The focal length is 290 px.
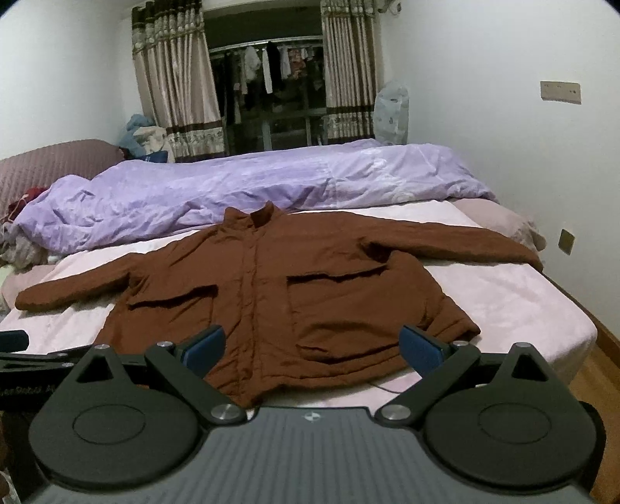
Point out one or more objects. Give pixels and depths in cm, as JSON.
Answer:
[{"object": "brown jacket", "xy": [287, 287], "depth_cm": 46.9}, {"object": "purple quilt", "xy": [240, 194], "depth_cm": 85.2}, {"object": "bed", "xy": [504, 295], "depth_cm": 41.0}]

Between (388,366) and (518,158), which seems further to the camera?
(518,158)

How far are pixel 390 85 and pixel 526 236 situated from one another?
7.600ft

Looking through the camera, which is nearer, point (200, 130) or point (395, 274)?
point (395, 274)

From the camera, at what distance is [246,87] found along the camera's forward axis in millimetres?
2779

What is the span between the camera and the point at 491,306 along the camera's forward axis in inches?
15.42

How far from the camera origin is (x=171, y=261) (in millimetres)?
571

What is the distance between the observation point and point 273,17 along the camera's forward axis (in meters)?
2.220

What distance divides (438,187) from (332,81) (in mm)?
2161

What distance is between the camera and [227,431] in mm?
50

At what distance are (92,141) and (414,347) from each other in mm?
2537

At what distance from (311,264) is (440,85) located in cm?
195.1

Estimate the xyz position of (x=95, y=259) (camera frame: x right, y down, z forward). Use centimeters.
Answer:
(-66.0, -1.0, 68.4)

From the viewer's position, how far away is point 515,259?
0.487 meters

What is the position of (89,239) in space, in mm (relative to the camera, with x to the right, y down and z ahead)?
(-770, -83, 760)

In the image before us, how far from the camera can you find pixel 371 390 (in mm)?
295

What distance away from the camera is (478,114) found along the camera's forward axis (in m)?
1.369

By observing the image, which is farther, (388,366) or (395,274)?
(395,274)
